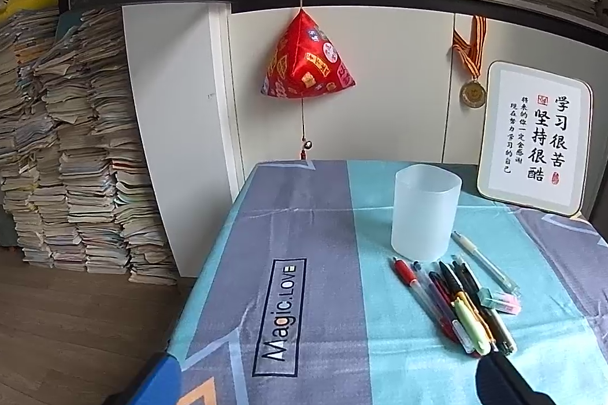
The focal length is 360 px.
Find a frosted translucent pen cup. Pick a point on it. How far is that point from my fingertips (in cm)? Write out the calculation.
Where the fingertips would meet: pixel (333, 346), depth ≈ 13.1 cm
Frosted translucent pen cup: pixel (426, 196), depth ≈ 36.2 cm
Ahead = object depth − fingertip depth = 36.2 − 13.1 = 23.1 cm
Right of the fingertips ≈ 9.7 cm
Down from the fingertips ≈ -9.6 cm
Distance = √(ahead² + right² + down²) = √(23.1² + 9.7² + (-9.6)²) = 26.8 cm
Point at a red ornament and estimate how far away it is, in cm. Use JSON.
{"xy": [304, 66], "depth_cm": 60.9}
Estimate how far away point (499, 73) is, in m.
0.49
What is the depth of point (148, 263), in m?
1.14
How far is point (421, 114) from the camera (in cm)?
79.7
